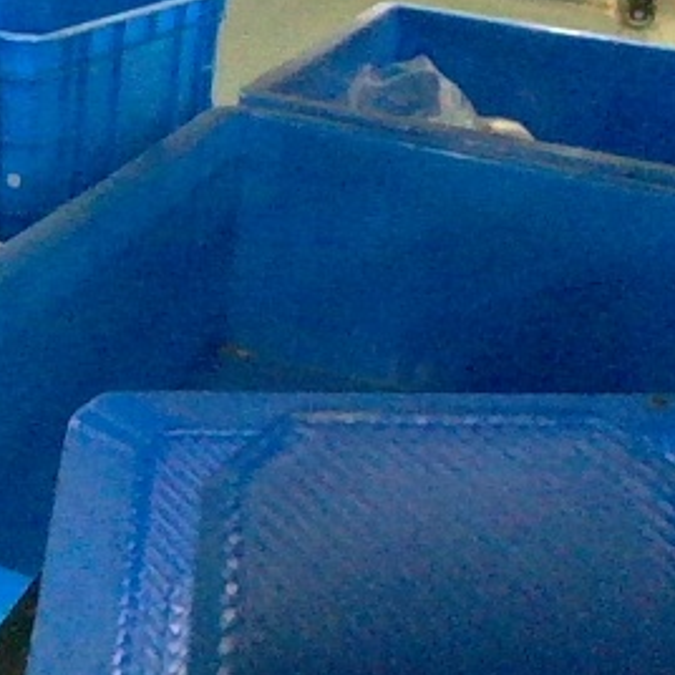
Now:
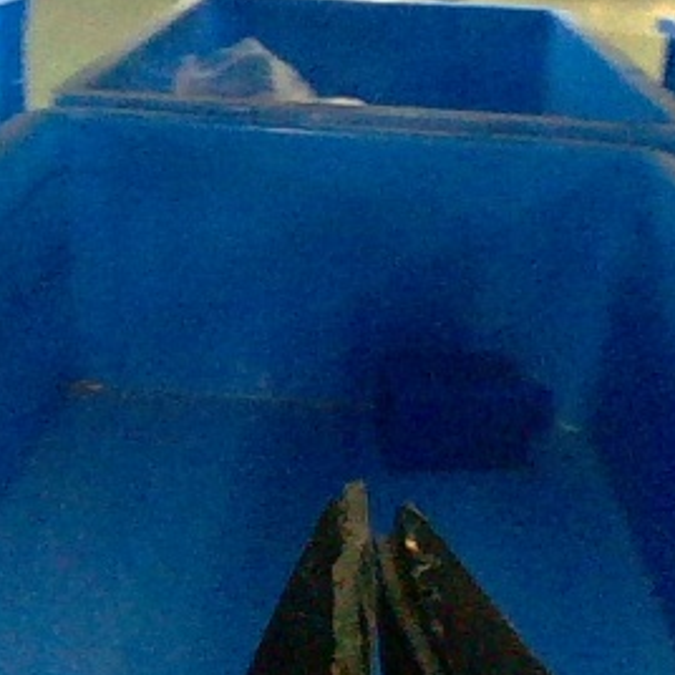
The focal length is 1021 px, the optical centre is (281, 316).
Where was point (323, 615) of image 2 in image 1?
on the gripper
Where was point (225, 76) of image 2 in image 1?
[395, 90]
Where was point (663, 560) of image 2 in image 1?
out of view
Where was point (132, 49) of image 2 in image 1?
[316, 57]
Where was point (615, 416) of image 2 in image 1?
out of view
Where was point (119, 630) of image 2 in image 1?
hidden
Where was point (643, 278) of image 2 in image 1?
out of view
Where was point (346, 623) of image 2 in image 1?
on the gripper
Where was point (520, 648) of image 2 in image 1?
on the gripper
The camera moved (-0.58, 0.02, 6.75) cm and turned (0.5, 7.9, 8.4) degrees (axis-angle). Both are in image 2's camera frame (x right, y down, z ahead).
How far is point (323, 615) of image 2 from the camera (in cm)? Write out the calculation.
In image 1: it moves with the camera, so can't triangulate
Depth: about 8.0 cm
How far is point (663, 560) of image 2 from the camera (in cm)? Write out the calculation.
In image 1: out of view, so can't triangulate
Depth: about 41.7 cm
